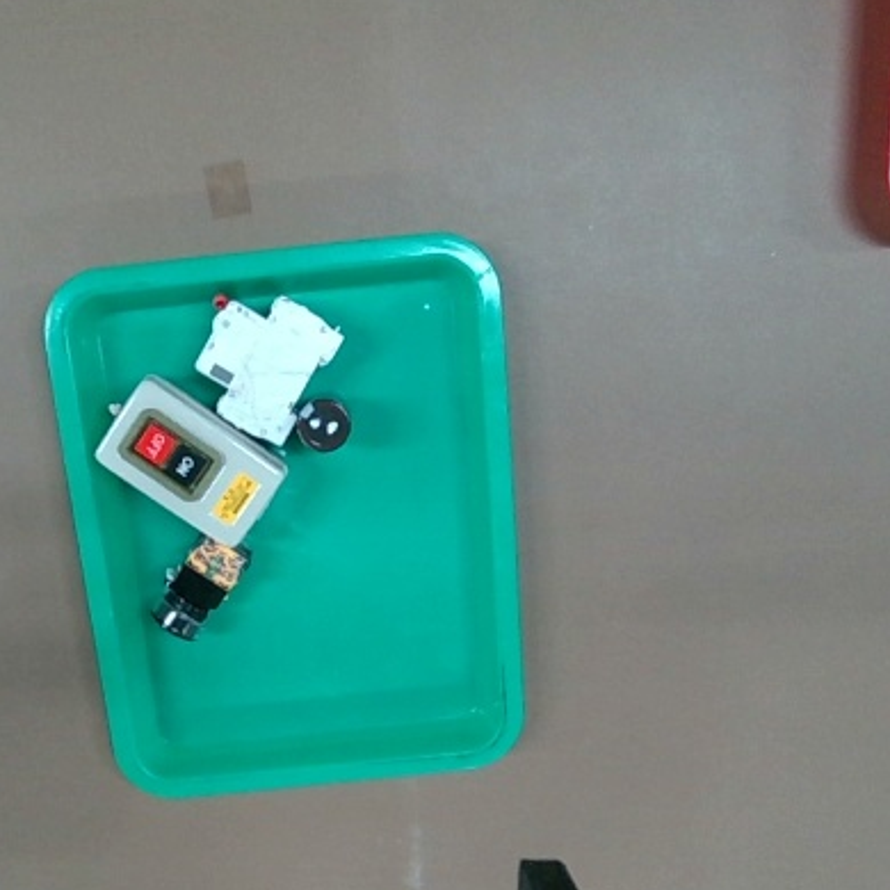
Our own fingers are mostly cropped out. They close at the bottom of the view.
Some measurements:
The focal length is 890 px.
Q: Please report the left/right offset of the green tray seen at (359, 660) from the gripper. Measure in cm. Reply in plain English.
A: Lining my fingers up with the green tray seen at (359, 660) takes a sideways move of 3.7 centimetres right.
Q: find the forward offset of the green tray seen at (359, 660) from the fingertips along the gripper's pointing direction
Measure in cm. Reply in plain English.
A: Along the gripper's pointing direction, the green tray seen at (359, 660) lies ahead of the fingertips by 41.7 centimetres.
